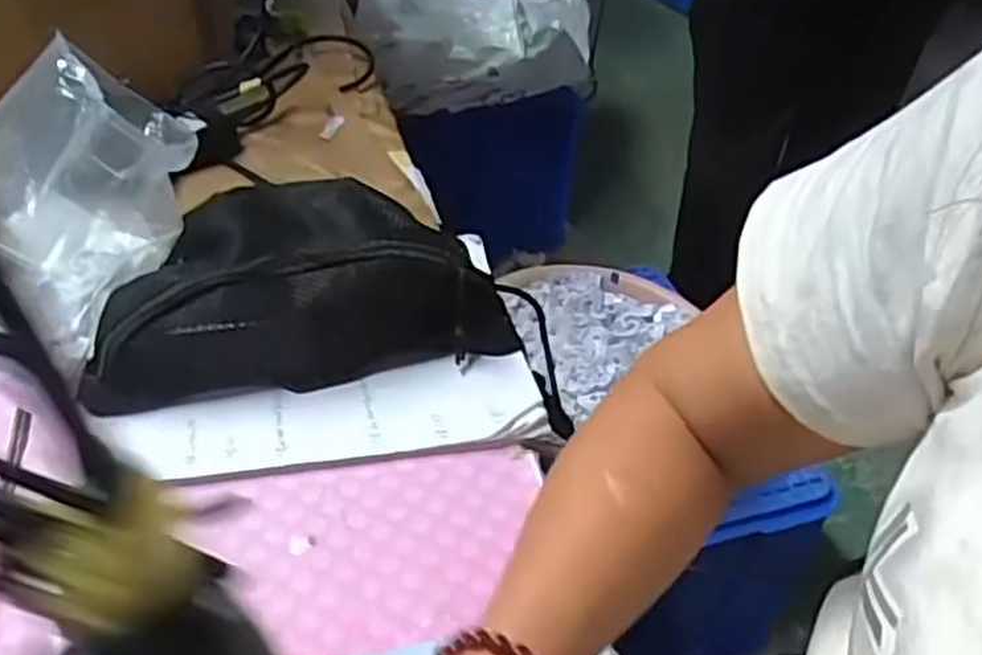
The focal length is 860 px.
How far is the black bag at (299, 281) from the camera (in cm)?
58.0
